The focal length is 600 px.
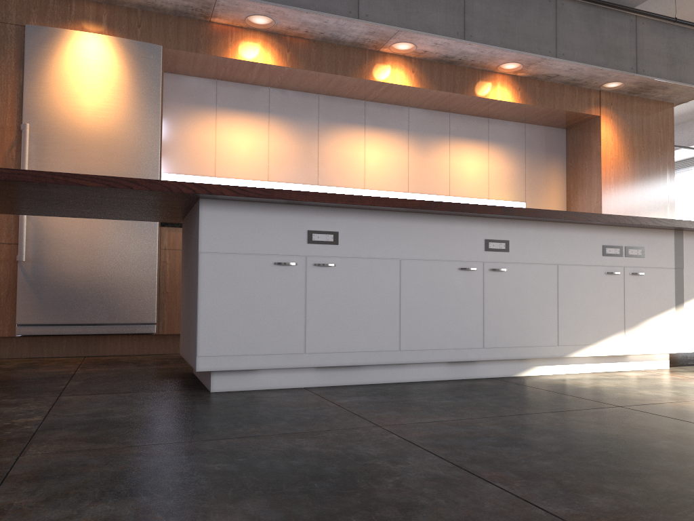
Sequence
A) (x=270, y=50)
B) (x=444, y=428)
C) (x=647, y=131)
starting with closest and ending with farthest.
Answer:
(x=444, y=428)
(x=270, y=50)
(x=647, y=131)

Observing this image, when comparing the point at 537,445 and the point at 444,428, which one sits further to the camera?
the point at 444,428

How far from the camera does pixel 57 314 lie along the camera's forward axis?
4.38 metres

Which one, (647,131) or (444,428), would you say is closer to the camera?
(444,428)

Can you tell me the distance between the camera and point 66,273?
4.41 meters

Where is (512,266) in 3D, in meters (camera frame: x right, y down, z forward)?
(0.80, -0.04, 3.45)

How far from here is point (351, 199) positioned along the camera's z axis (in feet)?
9.72

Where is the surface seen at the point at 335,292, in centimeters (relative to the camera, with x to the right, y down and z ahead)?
(-19, 9, 304)

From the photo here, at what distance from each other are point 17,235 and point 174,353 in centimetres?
142

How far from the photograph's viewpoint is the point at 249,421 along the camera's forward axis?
7.14 ft

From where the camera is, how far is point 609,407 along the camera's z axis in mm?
2512

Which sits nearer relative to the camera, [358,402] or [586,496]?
[586,496]

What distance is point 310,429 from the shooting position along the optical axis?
2.06 metres

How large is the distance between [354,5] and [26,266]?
3.22 m

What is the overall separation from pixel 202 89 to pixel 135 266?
184cm

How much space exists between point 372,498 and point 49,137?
4151 millimetres

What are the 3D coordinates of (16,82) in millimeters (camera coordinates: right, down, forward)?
(-2603, -1396, 4387)

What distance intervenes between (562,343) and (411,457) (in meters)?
2.14

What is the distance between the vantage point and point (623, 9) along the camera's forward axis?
5.88 meters

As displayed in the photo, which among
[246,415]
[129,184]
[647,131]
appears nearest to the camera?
[246,415]

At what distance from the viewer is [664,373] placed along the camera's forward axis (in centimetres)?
369

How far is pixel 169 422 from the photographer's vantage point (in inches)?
84.9

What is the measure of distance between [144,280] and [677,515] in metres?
4.16
